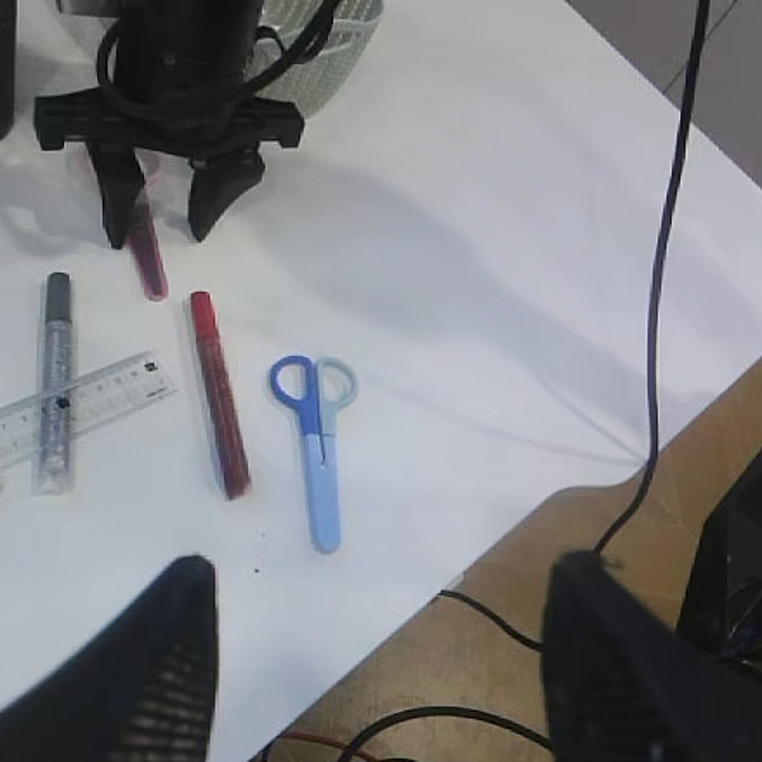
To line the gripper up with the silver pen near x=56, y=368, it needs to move 6.5 inches left.
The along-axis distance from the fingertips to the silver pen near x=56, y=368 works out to 12.4 inches.
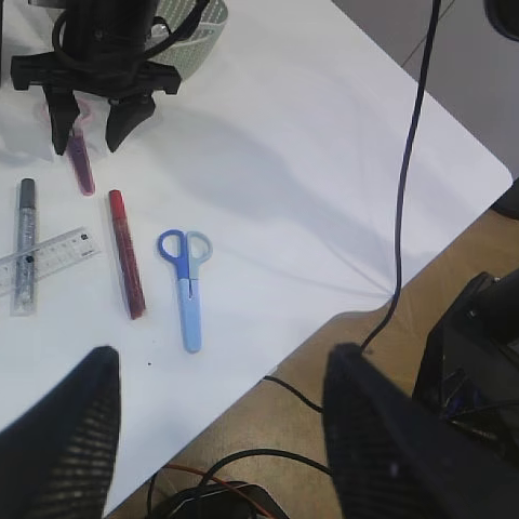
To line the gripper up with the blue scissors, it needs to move 1.1 inches left.
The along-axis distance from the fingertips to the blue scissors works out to 13.7 inches.
